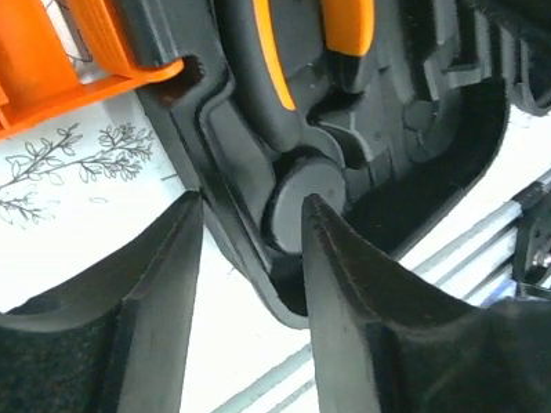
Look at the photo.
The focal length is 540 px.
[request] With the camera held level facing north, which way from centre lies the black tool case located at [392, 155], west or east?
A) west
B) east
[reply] B)
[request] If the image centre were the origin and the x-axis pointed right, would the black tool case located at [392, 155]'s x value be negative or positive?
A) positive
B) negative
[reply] A)
